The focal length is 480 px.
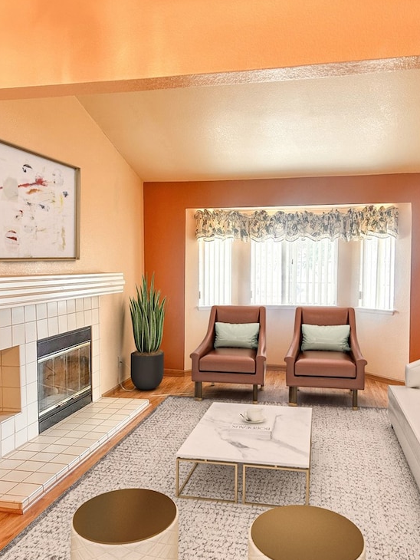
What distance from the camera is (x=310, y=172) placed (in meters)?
5.66

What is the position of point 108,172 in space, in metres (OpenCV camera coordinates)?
(-1.07, -1.12, 5.11)

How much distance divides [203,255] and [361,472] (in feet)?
12.6

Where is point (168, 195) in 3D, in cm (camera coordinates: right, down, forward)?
(-52, -107, 616)

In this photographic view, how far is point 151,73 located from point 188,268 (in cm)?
424

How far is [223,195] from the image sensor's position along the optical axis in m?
6.02

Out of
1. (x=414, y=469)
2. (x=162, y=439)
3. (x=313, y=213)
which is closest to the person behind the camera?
(x=414, y=469)

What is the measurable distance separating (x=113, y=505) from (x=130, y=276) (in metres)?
3.94

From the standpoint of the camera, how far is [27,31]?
2147 mm

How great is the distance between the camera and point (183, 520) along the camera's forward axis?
2.67m

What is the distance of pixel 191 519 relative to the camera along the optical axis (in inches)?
106

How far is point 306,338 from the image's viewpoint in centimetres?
538

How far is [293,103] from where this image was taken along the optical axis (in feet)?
14.4

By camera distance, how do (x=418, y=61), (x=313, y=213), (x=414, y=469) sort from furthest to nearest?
(x=313, y=213) → (x=414, y=469) → (x=418, y=61)

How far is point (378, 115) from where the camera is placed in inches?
177

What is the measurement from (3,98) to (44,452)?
241 centimetres

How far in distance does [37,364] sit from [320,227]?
3934 millimetres

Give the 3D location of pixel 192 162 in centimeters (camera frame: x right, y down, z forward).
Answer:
(-20, -134, 557)

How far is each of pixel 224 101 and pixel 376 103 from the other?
1.35 m

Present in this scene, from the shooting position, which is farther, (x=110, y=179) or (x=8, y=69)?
(x=110, y=179)

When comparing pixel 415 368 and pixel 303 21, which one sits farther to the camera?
pixel 415 368

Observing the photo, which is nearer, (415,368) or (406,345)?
(415,368)

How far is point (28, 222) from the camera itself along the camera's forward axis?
145 inches
